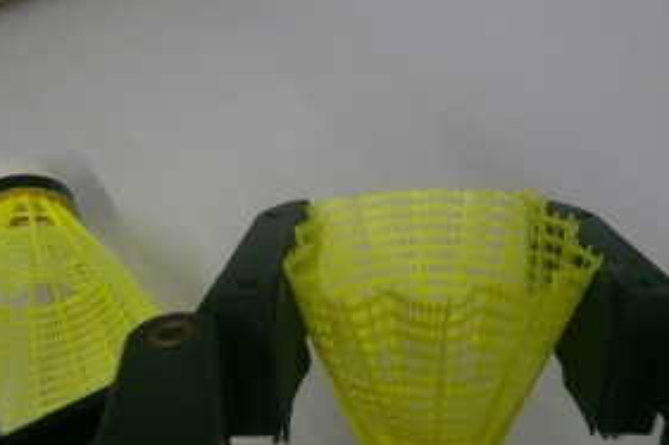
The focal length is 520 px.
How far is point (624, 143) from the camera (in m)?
0.193
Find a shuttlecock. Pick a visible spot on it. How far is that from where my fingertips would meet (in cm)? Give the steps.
Where the fingertips would meet: pixel (420, 246), depth ≈ 11.2 cm
Shuttlecock: pixel (439, 272), depth ≈ 9.5 cm
Ahead = object depth − fingertip depth = 9.5 − 11.2 = -1.7 cm
Right of the fingertips ≈ 0.2 cm
Down from the fingertips ≈ 0.4 cm
Straight-line distance = √(ahead² + right² + down²) = √((-1.7)² + 0.2² + 0.4²) = 1.8 cm
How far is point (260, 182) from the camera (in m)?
0.186
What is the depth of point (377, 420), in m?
0.075
